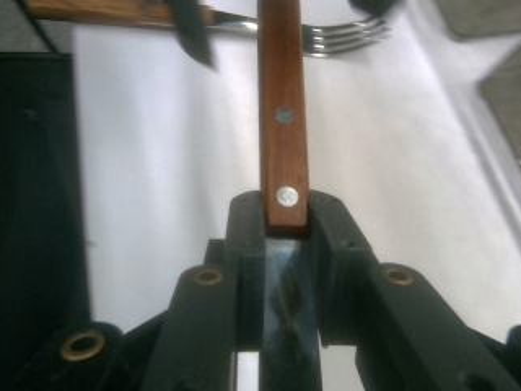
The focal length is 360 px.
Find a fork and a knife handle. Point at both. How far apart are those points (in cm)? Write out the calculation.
Fork: pixel (328, 39), depth ≈ 22.0 cm
Knife handle: pixel (279, 41), depth ≈ 9.6 cm
Gap across the image ≈ 6.8 cm
Depth gap = 22.0 - 9.6 = 12.4 cm
Total distance = sqrt(gap across the image^2 + depth gap^2) = sqrt(6.8^2 + 12.4^2) = 14.1 cm
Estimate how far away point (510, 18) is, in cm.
22.9
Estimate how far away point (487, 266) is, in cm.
18.5
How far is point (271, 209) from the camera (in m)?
0.086
